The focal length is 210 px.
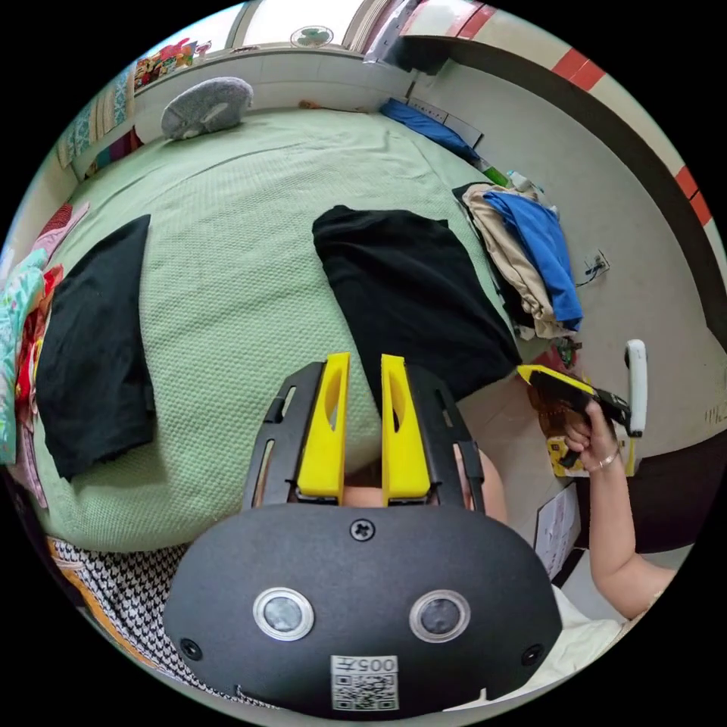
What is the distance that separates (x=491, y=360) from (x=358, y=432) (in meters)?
0.248

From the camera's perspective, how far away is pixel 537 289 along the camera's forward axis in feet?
1.016

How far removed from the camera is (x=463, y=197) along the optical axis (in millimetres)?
432

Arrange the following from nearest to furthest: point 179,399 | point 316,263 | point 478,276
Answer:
point 179,399
point 316,263
point 478,276

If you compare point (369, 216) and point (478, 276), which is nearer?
point (369, 216)

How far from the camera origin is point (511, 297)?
0.380 metres

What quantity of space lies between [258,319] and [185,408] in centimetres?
16.3

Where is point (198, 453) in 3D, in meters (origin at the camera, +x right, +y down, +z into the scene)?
(-0.223, 0.111, 0.218)

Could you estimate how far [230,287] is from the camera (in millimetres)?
272

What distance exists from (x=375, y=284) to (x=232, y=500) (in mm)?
371

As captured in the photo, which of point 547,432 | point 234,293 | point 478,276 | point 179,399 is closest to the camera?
point 179,399

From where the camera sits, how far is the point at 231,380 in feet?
0.808

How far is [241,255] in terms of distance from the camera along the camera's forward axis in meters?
0.289

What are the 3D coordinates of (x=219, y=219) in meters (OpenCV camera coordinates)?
(-0.283, -0.289, 0.290)

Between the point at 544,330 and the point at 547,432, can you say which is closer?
the point at 544,330

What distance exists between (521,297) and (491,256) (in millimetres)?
122

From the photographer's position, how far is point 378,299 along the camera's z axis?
303 mm

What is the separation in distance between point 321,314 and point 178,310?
0.228 metres

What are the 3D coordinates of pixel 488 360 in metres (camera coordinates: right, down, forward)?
(0.202, -0.015, 0.322)

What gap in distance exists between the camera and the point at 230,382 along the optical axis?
0.246m

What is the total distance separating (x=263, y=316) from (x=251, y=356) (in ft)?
0.207

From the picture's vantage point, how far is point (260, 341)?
269 millimetres
